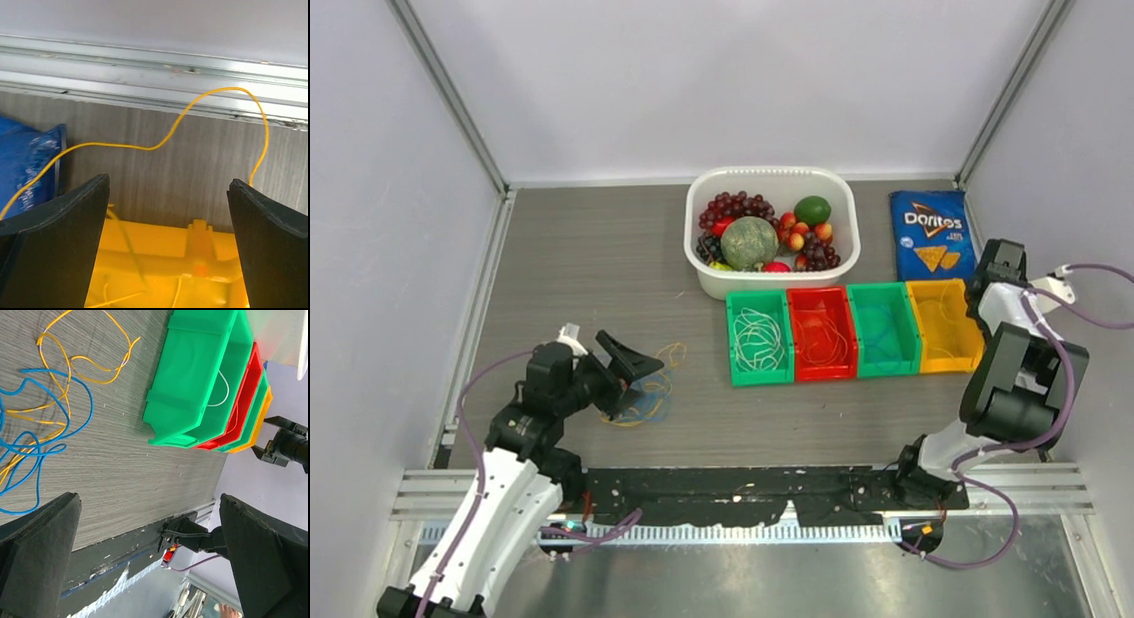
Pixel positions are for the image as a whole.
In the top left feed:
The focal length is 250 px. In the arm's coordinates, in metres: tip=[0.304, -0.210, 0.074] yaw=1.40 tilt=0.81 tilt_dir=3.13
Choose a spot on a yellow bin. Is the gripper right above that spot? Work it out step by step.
Yellow bin: at (159, 247)
Going straight down, the gripper lands at: (180, 170)
Offset right in the picture ≈ -0.006 m
Offset up in the picture ≈ -0.041 m
Picture right, in the arm's axes = (cos(yaw), sin(yaw)) = (cos(1.40), sin(1.40)) = (0.170, 0.985)
Picture up, in the arm's axes = (-sin(yaw), cos(yaw)) = (-0.985, 0.170)
Move = offset right × picture right + offset up × picture up = -0.006 × (0.170, 0.985) + (-0.041) × (-0.985, 0.170) = (0.039, -0.013) m
New position = tip + move = (0.304, -0.210) + (0.039, -0.013) = (0.343, -0.223) m
Length of the move = √(0.039² + (-0.013)²) = 0.041 m
Lined up (within 0.02 m)? 0.041 ≥ 0.02, so no
